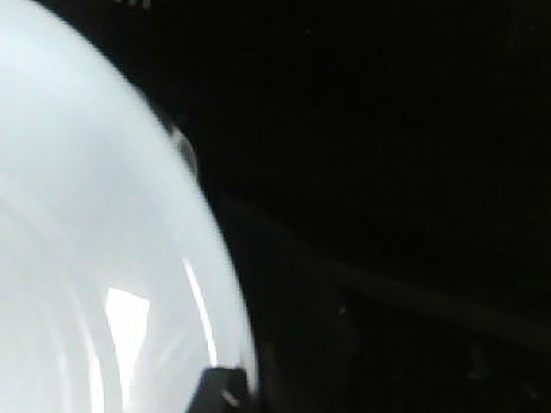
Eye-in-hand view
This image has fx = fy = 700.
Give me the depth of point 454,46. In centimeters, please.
21.6 centimeters
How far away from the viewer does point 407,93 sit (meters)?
0.216 meters
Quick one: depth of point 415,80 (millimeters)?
216 millimeters
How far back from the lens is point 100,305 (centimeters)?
14.2 centimeters
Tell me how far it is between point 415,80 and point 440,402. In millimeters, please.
95 millimeters
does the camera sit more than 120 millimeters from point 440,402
Yes
